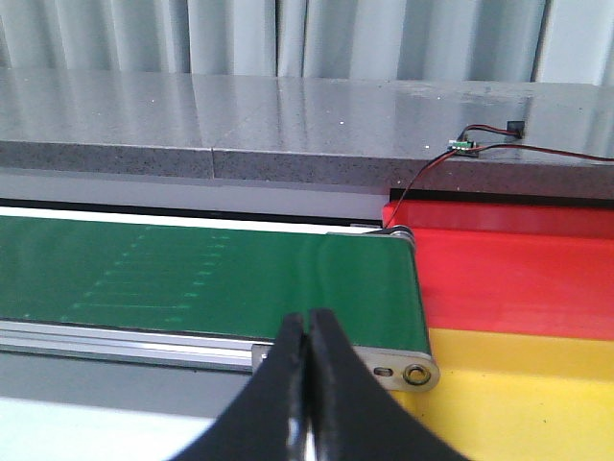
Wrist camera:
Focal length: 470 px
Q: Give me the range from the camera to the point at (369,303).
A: ~33.3 centimeters
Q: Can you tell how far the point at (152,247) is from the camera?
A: ~40.7 centimeters
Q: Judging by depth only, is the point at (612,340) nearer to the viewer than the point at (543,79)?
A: yes
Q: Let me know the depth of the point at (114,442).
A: ~31.3 centimeters
